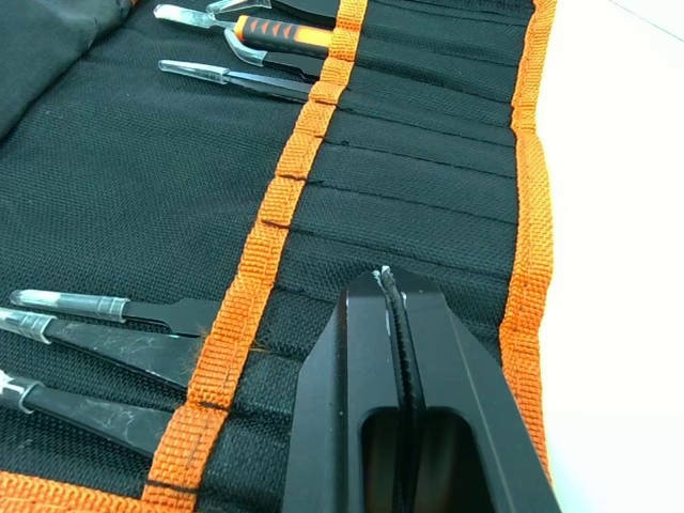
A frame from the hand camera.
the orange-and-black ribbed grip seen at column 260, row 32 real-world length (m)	0.039
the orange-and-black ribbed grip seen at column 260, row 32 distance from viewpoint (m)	0.163
